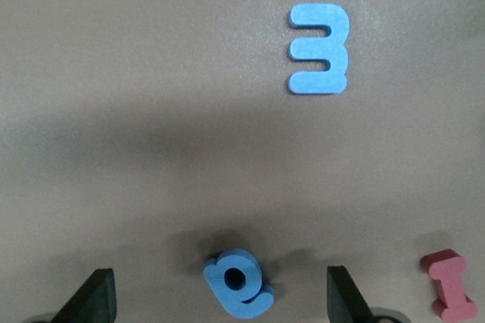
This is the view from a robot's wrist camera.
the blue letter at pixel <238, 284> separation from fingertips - 1.0 cm
